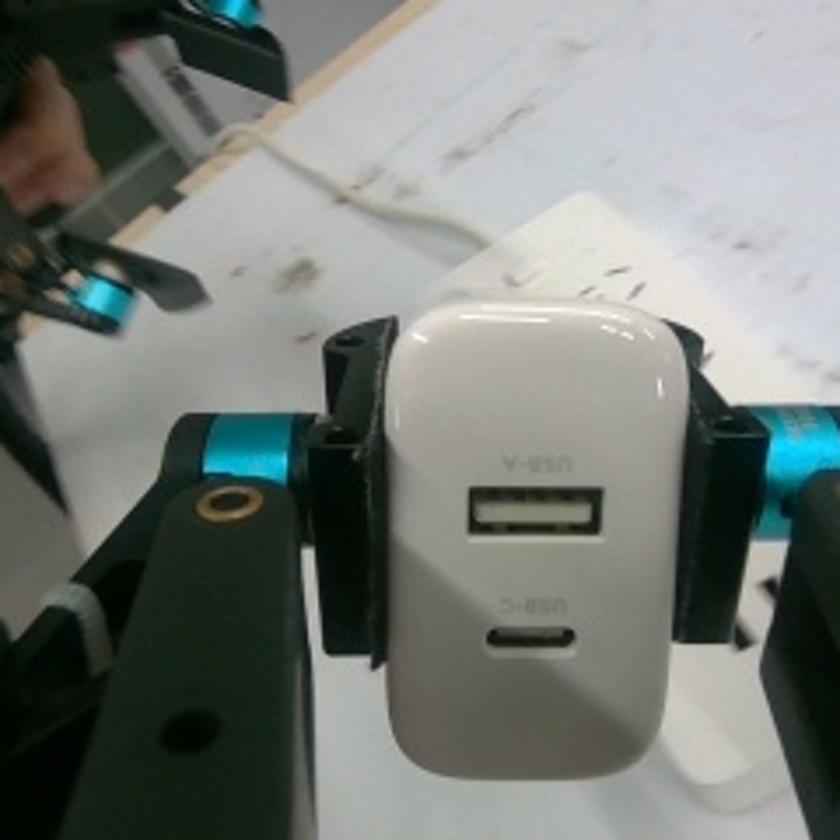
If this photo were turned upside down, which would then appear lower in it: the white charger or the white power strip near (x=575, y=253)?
The white power strip.

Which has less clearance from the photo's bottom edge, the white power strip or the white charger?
The white charger.

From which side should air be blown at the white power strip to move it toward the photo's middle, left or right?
Right.

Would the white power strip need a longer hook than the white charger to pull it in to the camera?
Yes.

